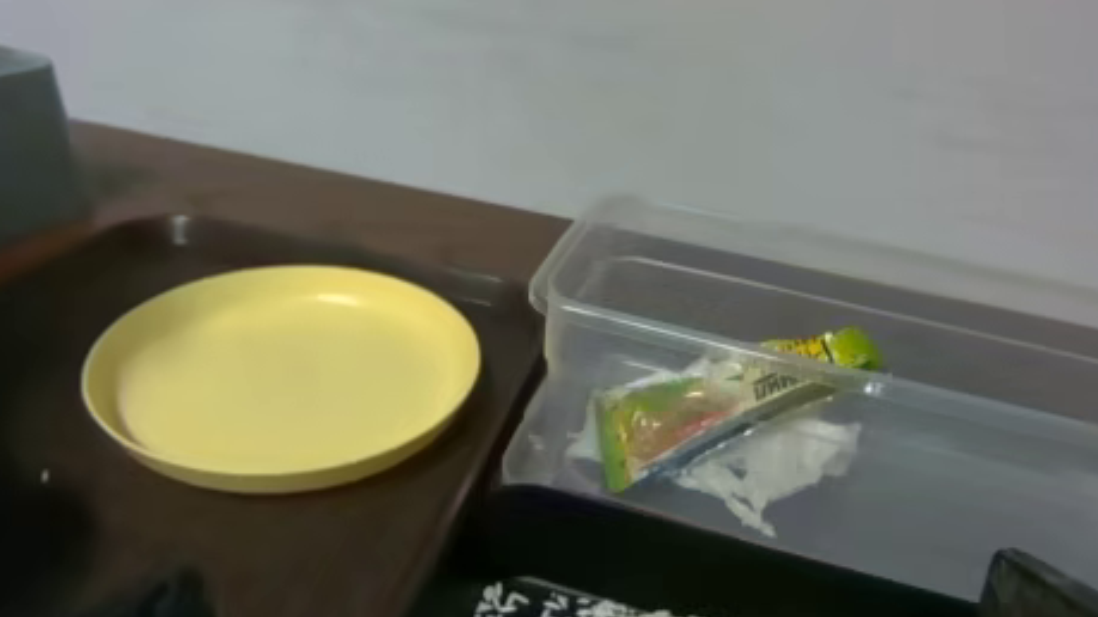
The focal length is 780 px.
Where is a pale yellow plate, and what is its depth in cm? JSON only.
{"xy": [276, 381], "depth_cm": 39.3}
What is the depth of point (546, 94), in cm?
58.1
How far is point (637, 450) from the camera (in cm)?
34.9
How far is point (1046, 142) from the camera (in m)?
0.511
